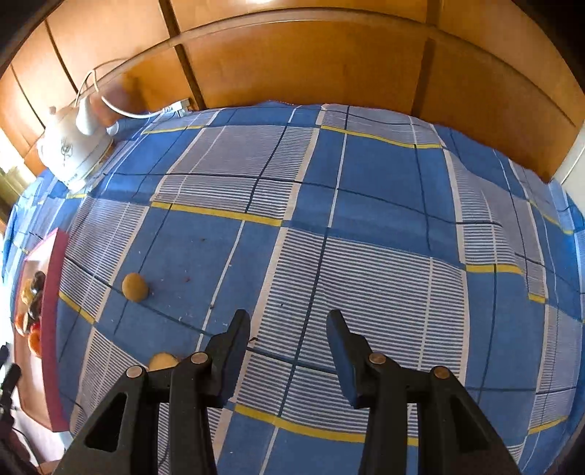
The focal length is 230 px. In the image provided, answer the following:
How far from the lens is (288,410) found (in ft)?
0.426

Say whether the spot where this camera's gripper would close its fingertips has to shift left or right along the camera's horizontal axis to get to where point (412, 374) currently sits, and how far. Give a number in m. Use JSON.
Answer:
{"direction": "right", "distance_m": 0.048}

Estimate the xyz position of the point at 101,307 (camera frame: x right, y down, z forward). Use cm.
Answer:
(-20.3, 5.6, 17.8)

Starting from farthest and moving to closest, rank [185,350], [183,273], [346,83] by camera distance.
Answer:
[346,83]
[183,273]
[185,350]

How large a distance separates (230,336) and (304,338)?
0.250 ft

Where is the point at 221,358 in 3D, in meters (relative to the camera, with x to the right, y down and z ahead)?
(-0.025, 0.039, 0.077)

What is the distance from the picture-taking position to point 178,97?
32.2 centimetres

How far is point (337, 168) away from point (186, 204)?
0.545ft

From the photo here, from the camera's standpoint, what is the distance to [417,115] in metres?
0.266

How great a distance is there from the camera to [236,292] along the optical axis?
0.573 ft

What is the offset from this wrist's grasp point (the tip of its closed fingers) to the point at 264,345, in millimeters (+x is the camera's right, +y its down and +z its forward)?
(-18, 29, 25)

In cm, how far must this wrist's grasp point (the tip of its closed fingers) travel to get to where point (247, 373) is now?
5.9

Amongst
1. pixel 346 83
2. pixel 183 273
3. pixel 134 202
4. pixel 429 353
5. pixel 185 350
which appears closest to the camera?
pixel 429 353

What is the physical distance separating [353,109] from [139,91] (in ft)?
1.415

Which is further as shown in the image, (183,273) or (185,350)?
(183,273)

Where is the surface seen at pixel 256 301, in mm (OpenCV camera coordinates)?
(-24, 36, 170)

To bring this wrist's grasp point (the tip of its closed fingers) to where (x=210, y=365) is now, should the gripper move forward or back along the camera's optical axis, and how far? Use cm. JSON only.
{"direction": "back", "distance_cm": 5.7}

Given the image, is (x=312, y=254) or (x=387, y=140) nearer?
(x=312, y=254)

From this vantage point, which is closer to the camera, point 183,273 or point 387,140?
point 183,273

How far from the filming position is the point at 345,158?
226 mm

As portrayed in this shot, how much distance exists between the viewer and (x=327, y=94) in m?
0.284

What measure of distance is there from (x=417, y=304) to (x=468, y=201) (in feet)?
0.436

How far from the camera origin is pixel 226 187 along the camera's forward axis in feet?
0.732

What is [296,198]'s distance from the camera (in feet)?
0.677

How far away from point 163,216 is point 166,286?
85 millimetres

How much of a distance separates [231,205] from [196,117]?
9.31 inches

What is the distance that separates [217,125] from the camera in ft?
0.939
